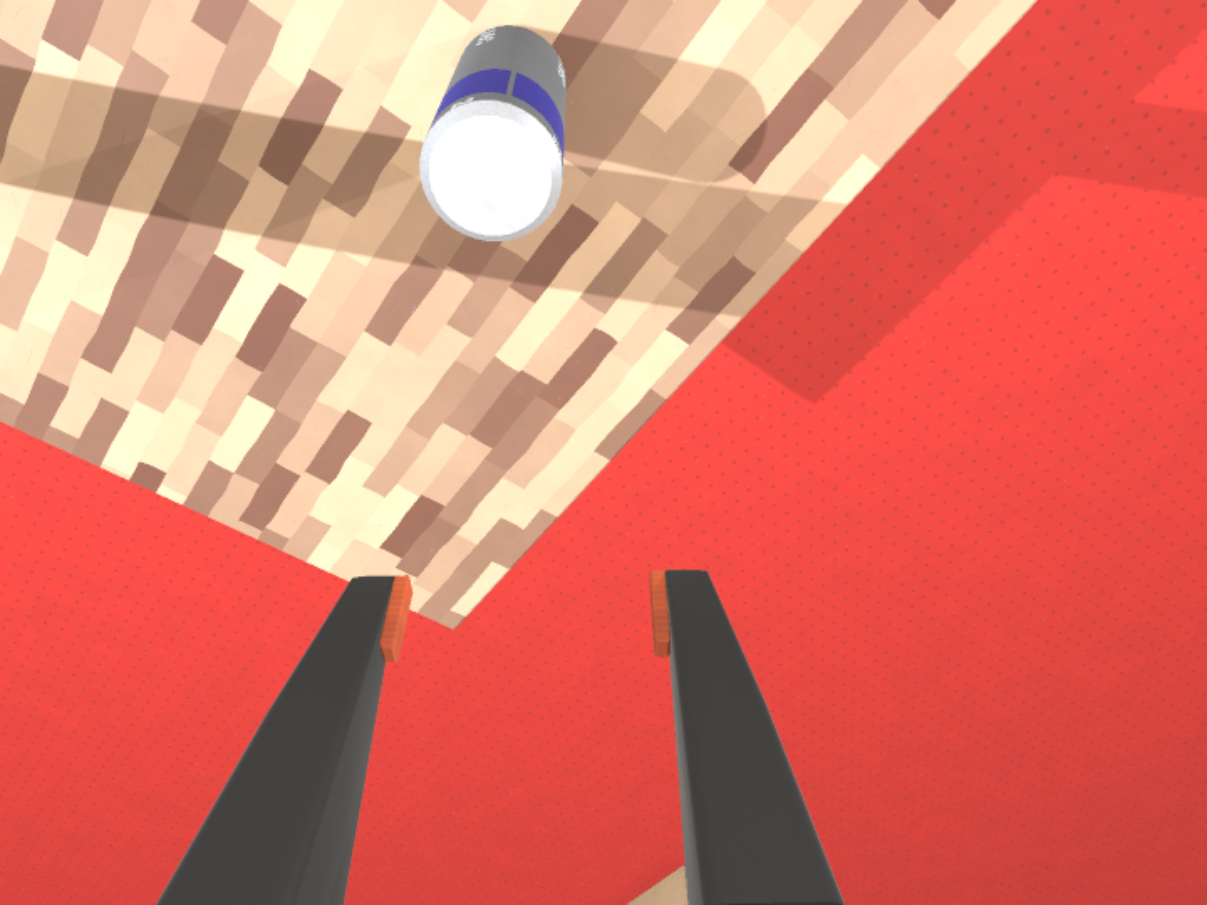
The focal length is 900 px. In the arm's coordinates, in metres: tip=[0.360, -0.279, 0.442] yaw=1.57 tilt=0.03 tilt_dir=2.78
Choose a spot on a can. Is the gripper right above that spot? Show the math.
Can: pixel (498, 136)
Spot straight below the gripper: (561, 54)
Gap right in the picture ≈ -0.020 m
Gap up in the picture ≈ 0.003 m
Picture right, in the arm's axes = (cos(yaw), sin(yaw)) = (cos(1.57), sin(1.57)) = (0.001, 1.000)
Picture up, in the arm's axes = (-sin(yaw), cos(yaw)) = (-1.000, 0.001)
Move = gap right · picture right + gap up · picture up = -0.020 · (0.001, 1.000) + 0.003 · (-1.000, 0.001) = (-0.003, -0.020) m
New position = tip + move = (0.360, -0.279) + (-0.003, -0.020) = (0.357, -0.299) m
Distance to move = √((-0.003)² + (-0.020)²) = 0.02022 m
Lined up (within 0.02 m)? 0.02022 ≥ 0.02, so no
